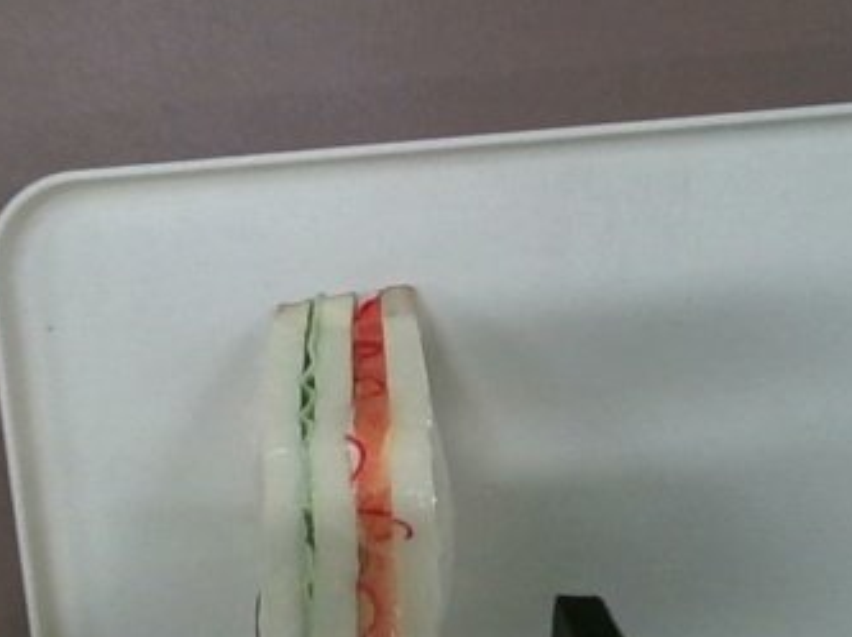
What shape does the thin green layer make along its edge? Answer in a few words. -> A wavy zigzag
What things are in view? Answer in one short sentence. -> A layered sandwich lies on a pale tray on a brownish surface, with a dark gripper tip at the bottom edge.
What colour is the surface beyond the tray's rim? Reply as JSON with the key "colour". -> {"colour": "greyish brown"}
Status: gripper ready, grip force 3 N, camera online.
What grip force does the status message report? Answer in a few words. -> 3 N
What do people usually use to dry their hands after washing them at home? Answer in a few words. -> A towel
how far forward along the gripper's axis is the sandwich seen at (349, 543) relative to the finger tips
Give it in mm. -> 97
Operator check: the sandwich seen at (349, 543) left or right of TCP? -> right
